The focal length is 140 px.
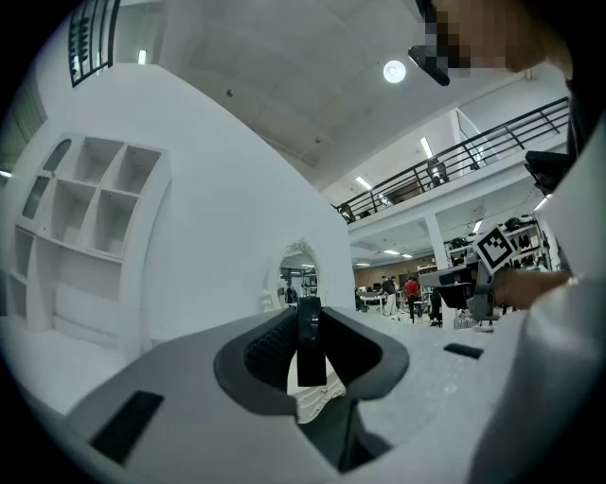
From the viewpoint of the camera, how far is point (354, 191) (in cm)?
607.5

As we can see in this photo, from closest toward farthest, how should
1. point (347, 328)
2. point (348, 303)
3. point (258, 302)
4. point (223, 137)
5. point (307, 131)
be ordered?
point (347, 328), point (258, 302), point (223, 137), point (348, 303), point (307, 131)

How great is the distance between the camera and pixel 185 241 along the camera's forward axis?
73.0cm

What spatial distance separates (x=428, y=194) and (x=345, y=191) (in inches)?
155.03

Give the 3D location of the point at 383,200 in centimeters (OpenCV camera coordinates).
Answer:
(218.4, -110.7, 372.7)

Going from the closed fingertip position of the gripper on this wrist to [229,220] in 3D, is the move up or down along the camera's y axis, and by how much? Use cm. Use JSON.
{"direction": "up", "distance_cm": 18.7}

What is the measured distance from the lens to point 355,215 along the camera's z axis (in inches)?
168.40

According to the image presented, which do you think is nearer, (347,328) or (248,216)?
(347,328)

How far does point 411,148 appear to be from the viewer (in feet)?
12.479

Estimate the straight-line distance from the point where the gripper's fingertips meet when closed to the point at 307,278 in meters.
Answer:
1.151

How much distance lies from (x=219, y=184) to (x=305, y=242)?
2.753 feet

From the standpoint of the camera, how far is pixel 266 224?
1.117 meters

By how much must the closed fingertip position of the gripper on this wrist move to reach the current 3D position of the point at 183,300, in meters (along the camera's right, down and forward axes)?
(-0.726, 0.302, 0.530)

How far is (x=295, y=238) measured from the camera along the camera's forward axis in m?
1.262

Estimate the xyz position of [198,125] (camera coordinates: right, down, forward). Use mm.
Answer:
(-986, -1045, 899)

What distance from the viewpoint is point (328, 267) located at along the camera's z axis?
1.402 metres

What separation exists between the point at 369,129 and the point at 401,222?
3028mm

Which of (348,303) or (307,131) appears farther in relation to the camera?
(307,131)

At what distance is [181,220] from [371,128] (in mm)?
5081

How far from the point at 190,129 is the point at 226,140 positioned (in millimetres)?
344

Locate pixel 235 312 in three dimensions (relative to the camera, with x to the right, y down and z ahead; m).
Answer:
(-0.457, 0.470, 0.801)

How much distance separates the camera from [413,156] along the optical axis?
159.82 inches

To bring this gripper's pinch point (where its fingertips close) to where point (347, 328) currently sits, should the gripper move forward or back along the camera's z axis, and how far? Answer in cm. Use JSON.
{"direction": "back", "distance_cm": 3.4}

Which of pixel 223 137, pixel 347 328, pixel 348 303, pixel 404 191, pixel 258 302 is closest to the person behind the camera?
pixel 347 328

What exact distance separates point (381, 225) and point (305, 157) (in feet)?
12.110

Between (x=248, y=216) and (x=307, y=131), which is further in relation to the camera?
(x=307, y=131)

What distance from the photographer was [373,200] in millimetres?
3735
